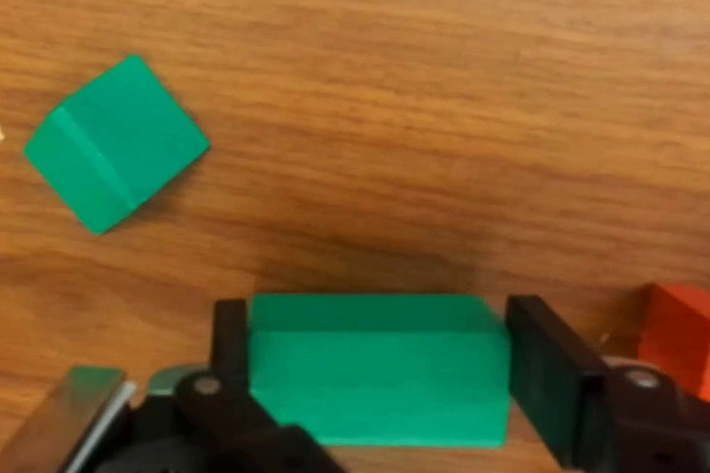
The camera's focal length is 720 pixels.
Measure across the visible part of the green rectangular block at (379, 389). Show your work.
Actual span ≈ 3.7 cm
Edges: (379, 295), (379, 446)
Span in the image = 446 - 295 = 151 px
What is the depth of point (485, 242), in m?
0.185
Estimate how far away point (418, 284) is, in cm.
18.8
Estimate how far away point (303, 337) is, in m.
0.161
